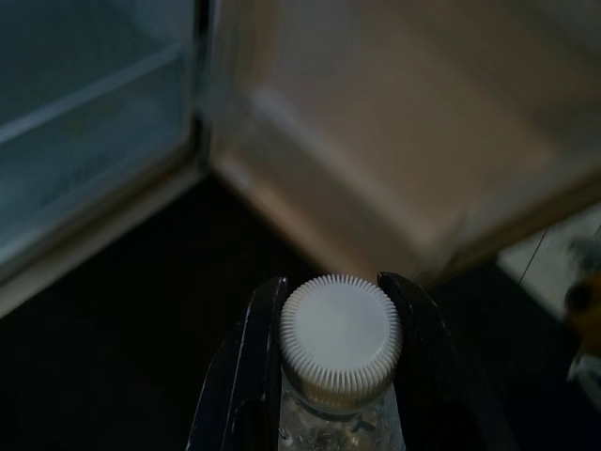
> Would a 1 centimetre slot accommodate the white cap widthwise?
no
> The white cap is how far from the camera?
It's roughly 8.3 centimetres from the lens.
